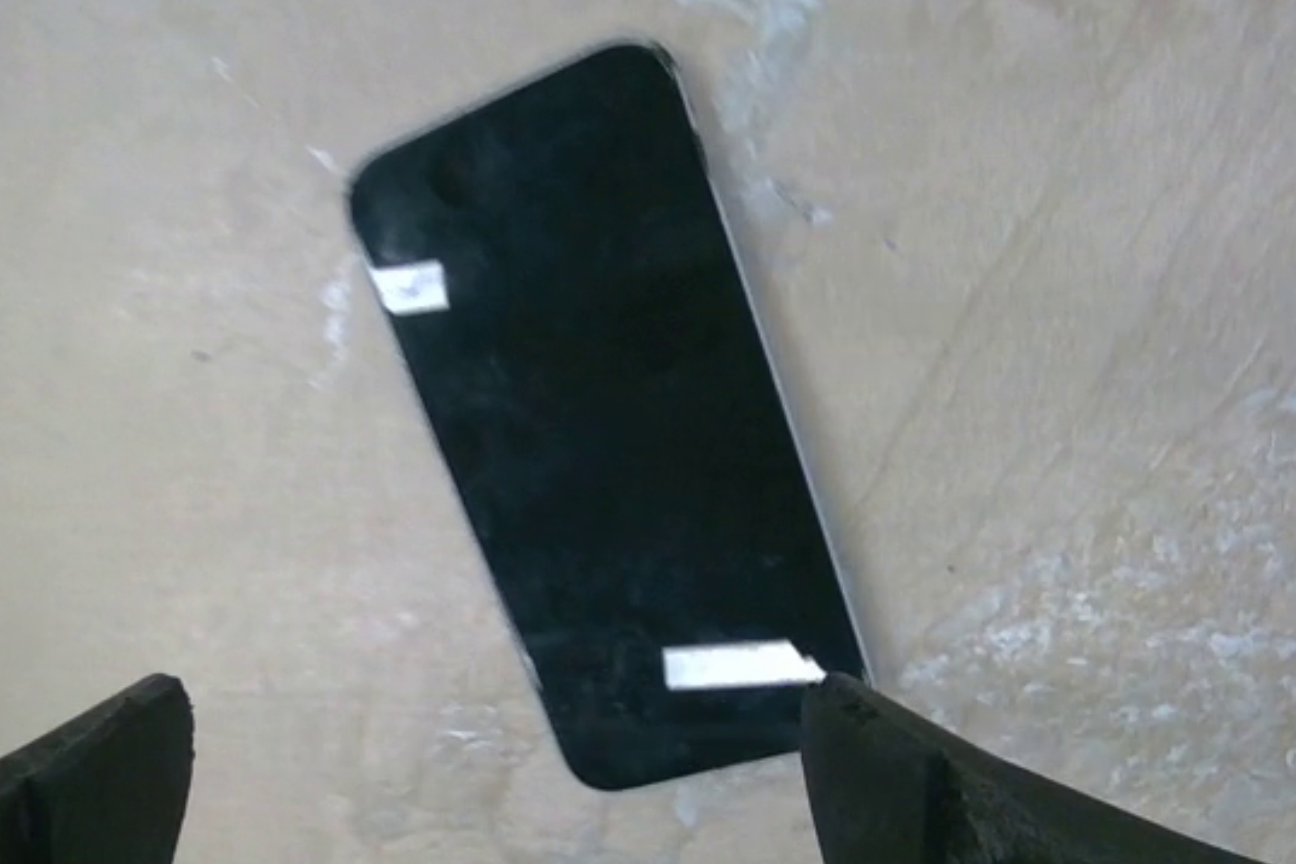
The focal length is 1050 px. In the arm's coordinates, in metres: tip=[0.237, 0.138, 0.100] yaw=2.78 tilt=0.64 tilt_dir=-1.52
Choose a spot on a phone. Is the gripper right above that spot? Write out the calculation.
Phone: at (541, 228)
Going straight down, the gripper lands at: (604, 552)
Offset right in the image ≈ -0.014 m
Offset up in the image ≈ 0.064 m
Image right, in the arm's axes = (cos(yaw), sin(yaw)) = (cos(2.78), sin(2.78)) = (-0.935, 0.354)
Image up, in the arm's axes = (-sin(yaw), cos(yaw)) = (-0.354, -0.935)
Move = offset right × image right + offset up × image up = -0.014 × (-0.935, 0.354) + 0.064 × (-0.354, -0.935) = (-0.010, -0.065) m
New position = tip + move = (0.237, 0.138) + (-0.010, -0.065) = (0.227, 0.073) m
Distance to move = √((-0.010)² + (-0.065)²) = 0.066 m
Lined up (within 0.02 m)? 0.066 ≥ 0.02, so no
